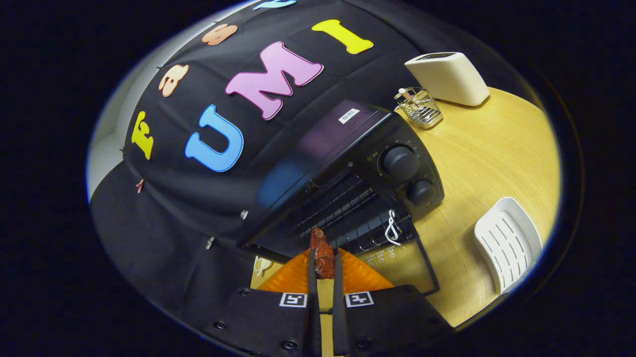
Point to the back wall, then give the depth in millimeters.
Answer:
[198, 198], 710 millimeters

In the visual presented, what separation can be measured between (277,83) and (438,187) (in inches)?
26.58

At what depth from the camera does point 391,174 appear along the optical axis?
15.9 cm

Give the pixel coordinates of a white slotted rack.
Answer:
[507, 248]

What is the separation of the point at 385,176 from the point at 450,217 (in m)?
0.15

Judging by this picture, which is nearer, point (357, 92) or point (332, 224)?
point (332, 224)

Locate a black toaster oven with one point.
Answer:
(367, 168)

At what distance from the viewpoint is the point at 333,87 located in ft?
1.77

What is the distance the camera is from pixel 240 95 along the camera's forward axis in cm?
52.3

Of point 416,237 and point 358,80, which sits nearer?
point 416,237

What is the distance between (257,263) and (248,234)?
42.7 centimetres

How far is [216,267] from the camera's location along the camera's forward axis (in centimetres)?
69.4

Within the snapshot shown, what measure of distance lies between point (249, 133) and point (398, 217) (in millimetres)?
667

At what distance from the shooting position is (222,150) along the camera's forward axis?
2.099 feet

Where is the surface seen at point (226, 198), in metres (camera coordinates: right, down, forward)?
(-0.503, 0.080, 0.742)

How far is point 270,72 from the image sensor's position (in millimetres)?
483

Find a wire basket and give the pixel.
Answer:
[420, 109]

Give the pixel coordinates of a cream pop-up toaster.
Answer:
(447, 77)

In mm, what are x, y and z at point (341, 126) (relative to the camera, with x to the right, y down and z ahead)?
(24, -87, 195)

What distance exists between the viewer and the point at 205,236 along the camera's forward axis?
773mm

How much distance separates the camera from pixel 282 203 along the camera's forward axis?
0.19m

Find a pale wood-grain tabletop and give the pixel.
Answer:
(487,163)

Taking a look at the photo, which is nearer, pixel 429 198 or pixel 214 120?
pixel 429 198
